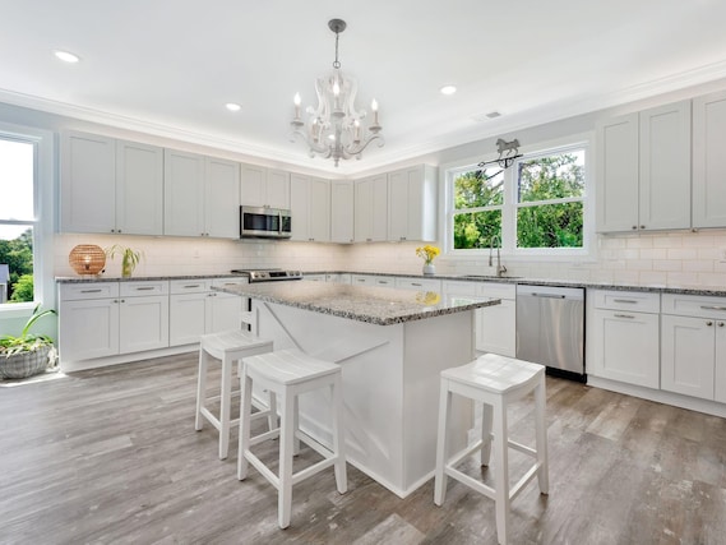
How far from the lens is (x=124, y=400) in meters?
2.98

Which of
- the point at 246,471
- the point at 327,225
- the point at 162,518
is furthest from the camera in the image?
the point at 327,225

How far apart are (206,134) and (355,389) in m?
4.30

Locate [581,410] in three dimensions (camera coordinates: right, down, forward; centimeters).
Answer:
(162, 102, 271)

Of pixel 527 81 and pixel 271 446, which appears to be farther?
pixel 527 81

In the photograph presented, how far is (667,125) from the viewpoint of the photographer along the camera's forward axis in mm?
2999

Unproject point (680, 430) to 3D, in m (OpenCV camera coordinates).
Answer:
(2.08, 1.04, 2.37)

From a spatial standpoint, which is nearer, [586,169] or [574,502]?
[574,502]

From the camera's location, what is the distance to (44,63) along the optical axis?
3.18 m

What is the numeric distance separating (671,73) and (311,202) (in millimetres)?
4455

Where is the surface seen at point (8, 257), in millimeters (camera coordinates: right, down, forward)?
(-3540, -152, 3855)

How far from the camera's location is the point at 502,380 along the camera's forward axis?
5.08ft

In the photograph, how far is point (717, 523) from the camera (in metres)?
1.52

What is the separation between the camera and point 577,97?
3609 mm

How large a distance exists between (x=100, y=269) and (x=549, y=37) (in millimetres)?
4739

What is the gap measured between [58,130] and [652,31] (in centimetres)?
540

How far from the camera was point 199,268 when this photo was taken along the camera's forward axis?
504cm

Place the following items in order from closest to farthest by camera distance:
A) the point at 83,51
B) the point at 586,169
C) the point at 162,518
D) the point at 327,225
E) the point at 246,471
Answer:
the point at 162,518
the point at 246,471
the point at 83,51
the point at 586,169
the point at 327,225

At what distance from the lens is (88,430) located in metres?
2.45

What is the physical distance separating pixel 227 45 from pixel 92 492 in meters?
2.96

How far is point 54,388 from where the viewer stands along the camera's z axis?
3.24 metres

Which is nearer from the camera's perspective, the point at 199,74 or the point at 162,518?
the point at 162,518

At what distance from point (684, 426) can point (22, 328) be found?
5.77 meters
